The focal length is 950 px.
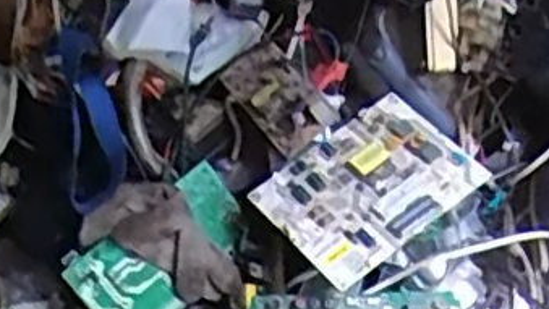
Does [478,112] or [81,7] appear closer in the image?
[81,7]

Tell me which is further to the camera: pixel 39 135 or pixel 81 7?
pixel 39 135

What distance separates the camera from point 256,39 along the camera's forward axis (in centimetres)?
105.1

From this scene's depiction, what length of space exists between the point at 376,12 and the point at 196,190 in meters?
0.274

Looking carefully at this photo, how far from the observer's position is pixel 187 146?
1027mm

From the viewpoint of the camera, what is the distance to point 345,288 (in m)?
0.900

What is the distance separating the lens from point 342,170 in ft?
3.146

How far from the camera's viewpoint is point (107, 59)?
0.977 metres

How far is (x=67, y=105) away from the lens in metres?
0.971

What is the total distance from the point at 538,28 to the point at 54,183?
561mm

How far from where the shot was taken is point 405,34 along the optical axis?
1.031 m

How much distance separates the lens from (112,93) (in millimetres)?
978

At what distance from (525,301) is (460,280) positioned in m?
0.097

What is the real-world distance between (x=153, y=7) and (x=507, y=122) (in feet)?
1.339

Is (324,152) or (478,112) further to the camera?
(478,112)

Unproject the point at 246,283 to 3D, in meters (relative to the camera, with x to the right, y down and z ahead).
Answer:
(-0.028, 0.133, 0.974)

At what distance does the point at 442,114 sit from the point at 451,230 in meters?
0.148

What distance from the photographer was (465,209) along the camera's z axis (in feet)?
3.254

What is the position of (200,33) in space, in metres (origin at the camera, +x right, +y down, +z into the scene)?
(-0.077, -0.128, 1.014)

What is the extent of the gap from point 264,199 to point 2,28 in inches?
13.02

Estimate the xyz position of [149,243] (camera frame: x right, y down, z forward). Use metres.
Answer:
(-0.125, 0.090, 0.968)
